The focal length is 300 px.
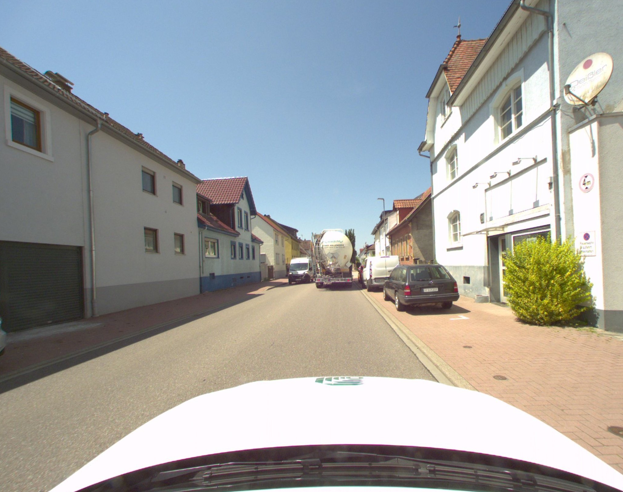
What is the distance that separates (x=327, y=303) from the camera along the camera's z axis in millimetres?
12155

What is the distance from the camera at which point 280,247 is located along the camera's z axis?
1770 inches

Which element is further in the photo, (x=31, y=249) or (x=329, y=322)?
(x=31, y=249)

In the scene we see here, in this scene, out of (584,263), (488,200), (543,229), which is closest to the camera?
(584,263)

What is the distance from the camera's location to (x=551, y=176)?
655 centimetres

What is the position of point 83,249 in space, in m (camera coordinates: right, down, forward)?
(-7.65, 0.15, 10.71)

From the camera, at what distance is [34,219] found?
915 cm

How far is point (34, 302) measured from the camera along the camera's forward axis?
902cm

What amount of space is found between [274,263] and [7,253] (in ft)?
106

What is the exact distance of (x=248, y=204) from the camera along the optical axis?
97.8 feet

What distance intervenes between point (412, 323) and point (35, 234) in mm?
10713

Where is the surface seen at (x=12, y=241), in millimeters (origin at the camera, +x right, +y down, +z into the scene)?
(-7884, -72, 8593)

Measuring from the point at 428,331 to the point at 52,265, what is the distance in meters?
11.0

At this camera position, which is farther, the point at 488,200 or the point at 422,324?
the point at 488,200

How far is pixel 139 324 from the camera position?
358 inches

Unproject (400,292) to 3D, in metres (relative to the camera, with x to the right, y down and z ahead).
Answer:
(2.84, 1.44, 9.04)

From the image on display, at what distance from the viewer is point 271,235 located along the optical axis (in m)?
40.8

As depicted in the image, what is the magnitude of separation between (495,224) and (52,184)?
1380 cm

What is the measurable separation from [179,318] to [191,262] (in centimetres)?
843

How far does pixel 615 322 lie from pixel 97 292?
14745 mm

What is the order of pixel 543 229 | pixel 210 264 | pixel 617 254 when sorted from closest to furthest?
pixel 617 254
pixel 543 229
pixel 210 264

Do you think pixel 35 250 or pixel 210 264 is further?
pixel 210 264

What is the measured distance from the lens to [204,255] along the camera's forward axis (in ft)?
64.7
